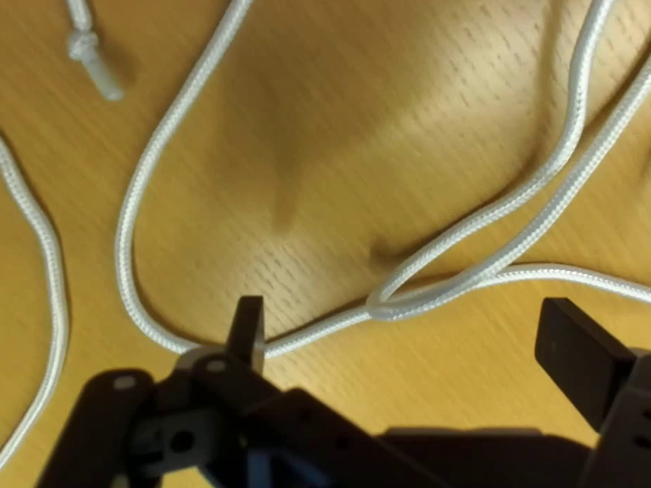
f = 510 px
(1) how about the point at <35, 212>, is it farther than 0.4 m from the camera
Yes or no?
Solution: No
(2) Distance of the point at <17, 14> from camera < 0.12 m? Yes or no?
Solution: No
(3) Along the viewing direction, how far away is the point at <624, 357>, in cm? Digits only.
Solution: 12.7
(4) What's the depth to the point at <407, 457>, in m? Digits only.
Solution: 0.079
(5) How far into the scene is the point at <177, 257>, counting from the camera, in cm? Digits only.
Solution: 21.2
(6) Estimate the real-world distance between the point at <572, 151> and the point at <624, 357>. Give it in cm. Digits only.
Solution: 9.1
